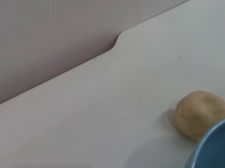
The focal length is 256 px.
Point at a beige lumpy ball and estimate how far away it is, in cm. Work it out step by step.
Pixel: (202, 114)
Edges: (178, 130), (218, 97)
Span in the image = √((218 - 178)² + (130 - 97)²) = 52 px
Actual span ≈ 6.1 cm
Depth = focal length · actual span / span in the image = 256 · 6.1 / 52 = 30.0 cm
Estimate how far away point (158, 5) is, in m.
0.48
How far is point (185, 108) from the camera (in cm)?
29.9
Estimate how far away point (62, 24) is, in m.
0.34
